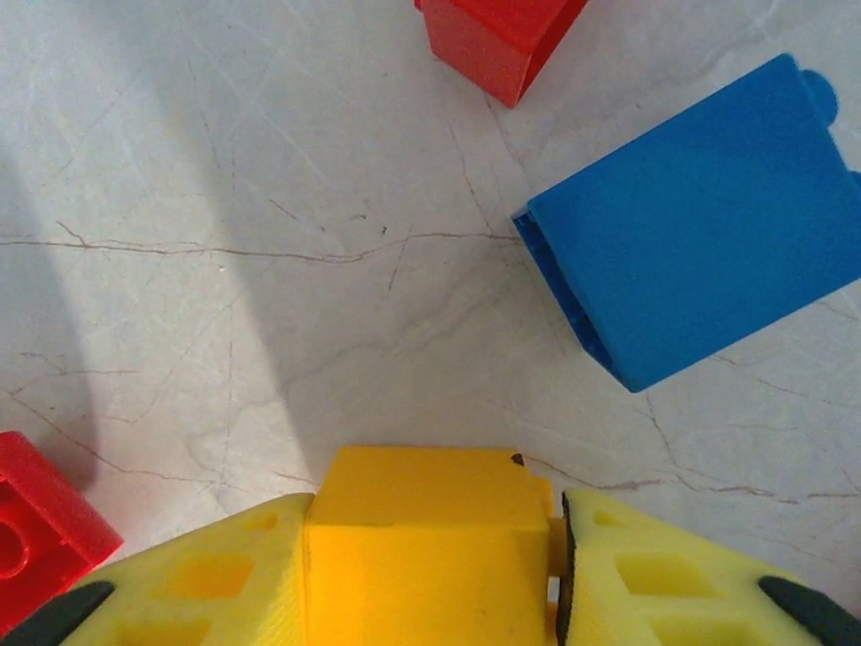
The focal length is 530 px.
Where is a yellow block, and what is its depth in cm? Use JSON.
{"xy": [428, 539], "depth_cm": 8.1}
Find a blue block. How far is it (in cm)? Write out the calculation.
Position in the image: (716, 225)
Edge pixels: (657, 128), (768, 325)
Span in pixels = √((768 − 657)² + (325 − 128)²) = 226 px
Physical span ≈ 3.1 cm
Distance = focal length × physical span ÷ span in pixels = 530 × 3.1 ÷ 226 = 7.3 cm
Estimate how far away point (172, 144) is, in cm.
10.7
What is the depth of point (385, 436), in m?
0.113
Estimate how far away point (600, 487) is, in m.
0.111
